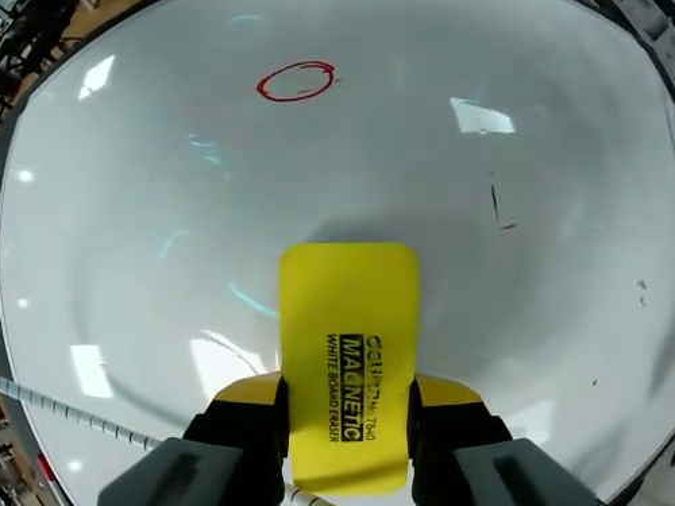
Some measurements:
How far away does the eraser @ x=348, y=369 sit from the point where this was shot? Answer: 3.5in
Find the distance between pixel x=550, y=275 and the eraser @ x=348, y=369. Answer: 4.6in
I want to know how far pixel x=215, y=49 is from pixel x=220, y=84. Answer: 1.4in
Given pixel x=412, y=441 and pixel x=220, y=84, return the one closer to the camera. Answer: pixel x=412, y=441
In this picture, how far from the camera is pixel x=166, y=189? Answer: 5.0in
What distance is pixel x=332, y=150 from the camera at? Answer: 5.0in
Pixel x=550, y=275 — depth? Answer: 4.7in
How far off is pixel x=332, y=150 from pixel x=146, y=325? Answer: 5.2in
